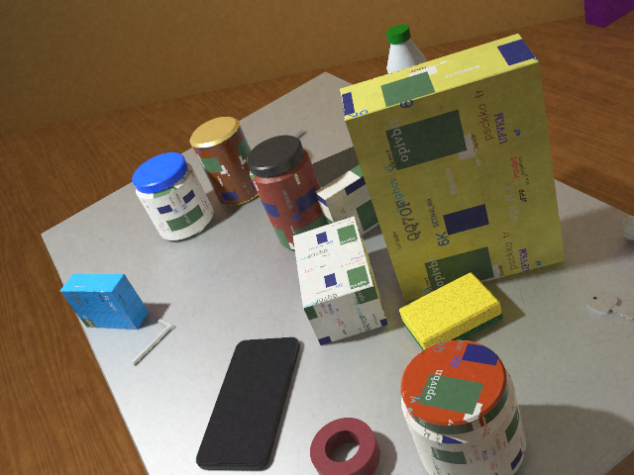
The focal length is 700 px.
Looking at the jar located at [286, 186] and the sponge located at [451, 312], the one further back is the jar.
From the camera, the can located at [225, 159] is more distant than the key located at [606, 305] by 29.3 centimeters.
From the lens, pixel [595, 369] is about 62.3 centimeters away.
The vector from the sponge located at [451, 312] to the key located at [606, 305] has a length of 14.6 centimeters.
